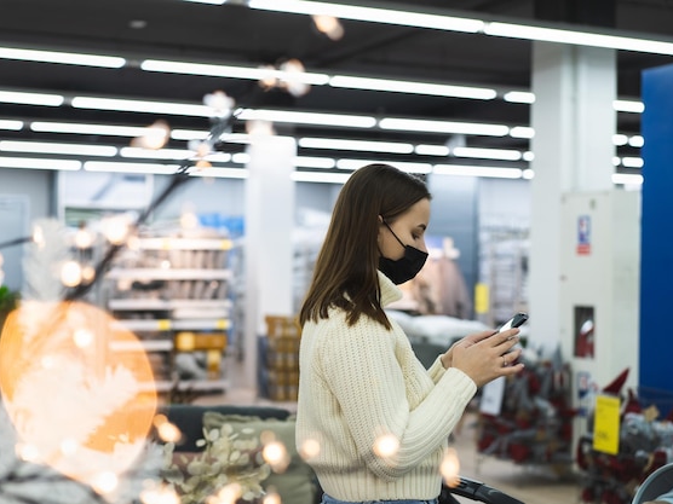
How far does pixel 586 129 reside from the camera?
6683mm

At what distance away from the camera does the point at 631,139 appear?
11741mm

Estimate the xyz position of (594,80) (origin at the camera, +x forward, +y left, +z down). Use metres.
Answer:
(6.74, -1.79, -1.19)

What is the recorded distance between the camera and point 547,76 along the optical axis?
6.84 metres

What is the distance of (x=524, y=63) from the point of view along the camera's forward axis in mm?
10386

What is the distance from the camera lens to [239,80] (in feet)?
31.3

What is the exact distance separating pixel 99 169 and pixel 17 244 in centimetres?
1248

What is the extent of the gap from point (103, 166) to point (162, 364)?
13.7ft

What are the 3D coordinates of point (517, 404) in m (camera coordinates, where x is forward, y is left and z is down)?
(6.09, -1.13, 0.95)

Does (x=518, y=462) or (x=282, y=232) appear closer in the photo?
(x=518, y=462)

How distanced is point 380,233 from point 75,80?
393 inches

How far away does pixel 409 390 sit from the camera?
5.25ft

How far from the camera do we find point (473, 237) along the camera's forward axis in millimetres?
15315

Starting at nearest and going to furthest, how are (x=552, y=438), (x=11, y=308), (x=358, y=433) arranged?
(x=11, y=308)
(x=358, y=433)
(x=552, y=438)

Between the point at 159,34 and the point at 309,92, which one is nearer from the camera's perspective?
the point at 159,34

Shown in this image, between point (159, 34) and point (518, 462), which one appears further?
point (159, 34)

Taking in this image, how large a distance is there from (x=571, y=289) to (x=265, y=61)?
13.6ft

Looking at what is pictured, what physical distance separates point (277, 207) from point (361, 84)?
12.2 feet

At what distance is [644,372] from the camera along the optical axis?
16.3ft

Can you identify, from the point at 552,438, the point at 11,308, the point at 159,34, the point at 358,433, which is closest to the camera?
the point at 11,308

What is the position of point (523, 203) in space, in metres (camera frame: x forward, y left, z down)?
(17.96, -3.44, -0.89)

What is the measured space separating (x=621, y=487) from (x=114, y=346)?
11.3 ft

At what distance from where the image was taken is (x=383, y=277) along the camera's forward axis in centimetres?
164
